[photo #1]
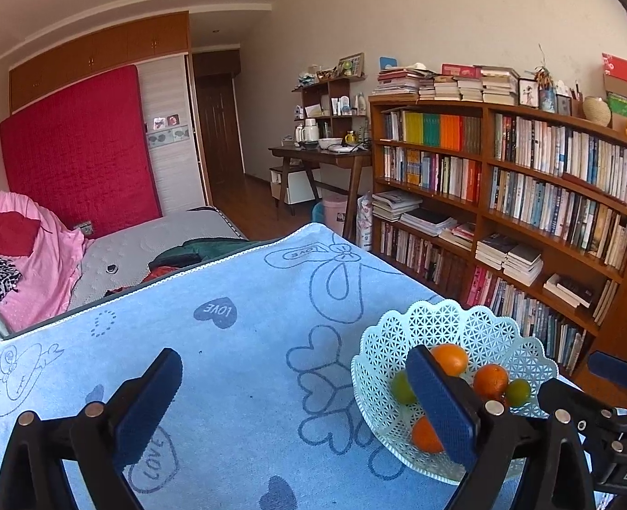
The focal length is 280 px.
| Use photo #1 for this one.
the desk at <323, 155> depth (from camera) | 1.86 meters |
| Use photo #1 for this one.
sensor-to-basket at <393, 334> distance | 0.28 meters |
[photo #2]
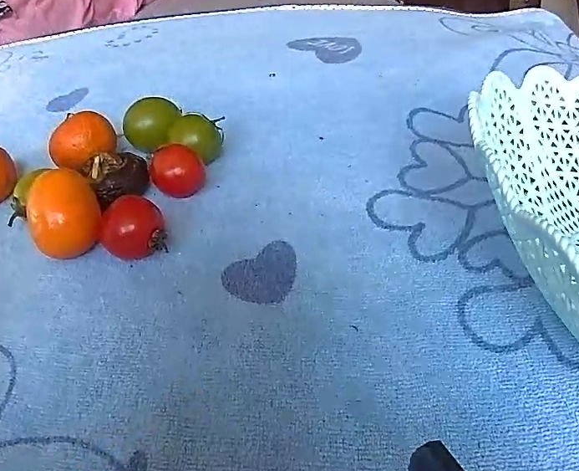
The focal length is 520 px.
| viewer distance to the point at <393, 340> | 0.19 meters |
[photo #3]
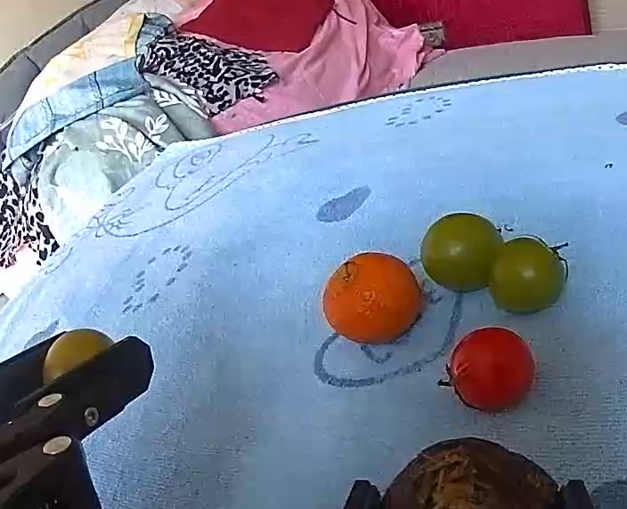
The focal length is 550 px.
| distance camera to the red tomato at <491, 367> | 0.17 meters |
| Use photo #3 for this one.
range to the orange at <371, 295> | 0.21 meters |
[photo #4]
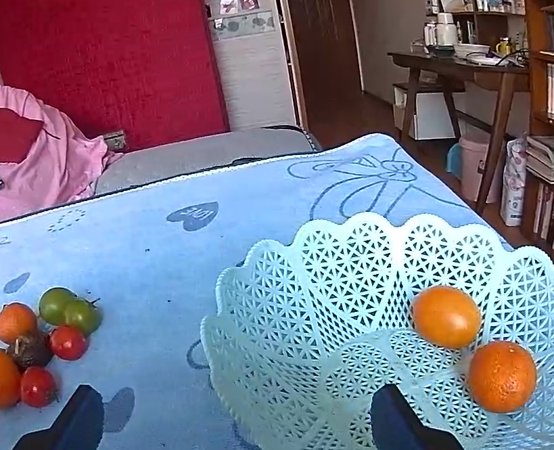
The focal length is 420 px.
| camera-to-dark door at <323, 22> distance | 5.13 meters |
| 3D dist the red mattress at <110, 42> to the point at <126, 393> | 3.22 meters |
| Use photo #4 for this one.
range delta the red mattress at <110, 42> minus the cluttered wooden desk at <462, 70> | 1.20 meters |
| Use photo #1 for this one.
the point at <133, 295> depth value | 0.45 meters |
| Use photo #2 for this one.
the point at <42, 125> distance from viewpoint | 0.34 meters |
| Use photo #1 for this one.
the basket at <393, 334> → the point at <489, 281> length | 1.32 meters |
